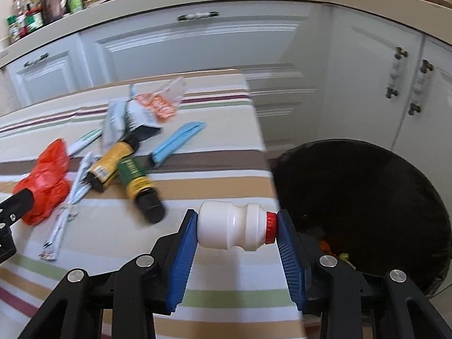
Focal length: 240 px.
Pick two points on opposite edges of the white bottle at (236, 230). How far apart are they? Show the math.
Actual size ≈ 2.1 cm
Edge pixels: (235, 246), (238, 205)
Apparent size = √((238 − 235)² + (246 − 205)²) = 41 px
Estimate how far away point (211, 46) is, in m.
0.68
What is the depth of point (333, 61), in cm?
69.7
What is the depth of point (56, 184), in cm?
17.6
